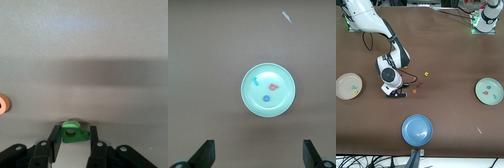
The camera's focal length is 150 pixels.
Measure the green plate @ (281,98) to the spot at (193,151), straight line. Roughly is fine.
41 centimetres.
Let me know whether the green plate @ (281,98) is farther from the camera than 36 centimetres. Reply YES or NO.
YES.
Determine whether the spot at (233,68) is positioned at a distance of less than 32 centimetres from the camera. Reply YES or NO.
NO.
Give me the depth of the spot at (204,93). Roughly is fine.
60 centimetres.
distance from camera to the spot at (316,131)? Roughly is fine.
55 centimetres.
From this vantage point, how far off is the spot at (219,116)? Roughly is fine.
60 centimetres.
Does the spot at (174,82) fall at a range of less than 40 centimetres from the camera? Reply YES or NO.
NO.
